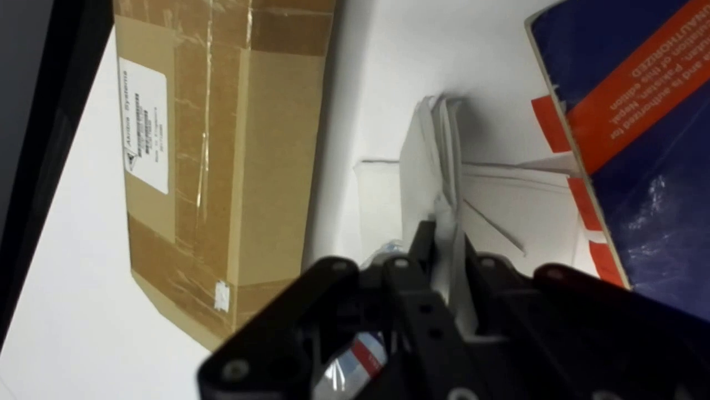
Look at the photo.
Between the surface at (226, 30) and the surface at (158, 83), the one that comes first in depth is the surface at (226, 30).
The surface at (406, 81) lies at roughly 226mm from the camera.
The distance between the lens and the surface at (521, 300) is 101mm.
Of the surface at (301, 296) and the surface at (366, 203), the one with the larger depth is the surface at (366, 203).
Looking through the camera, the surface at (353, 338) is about 125mm away.
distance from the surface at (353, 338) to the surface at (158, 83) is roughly 193mm
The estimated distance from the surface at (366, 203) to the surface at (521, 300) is 166mm.
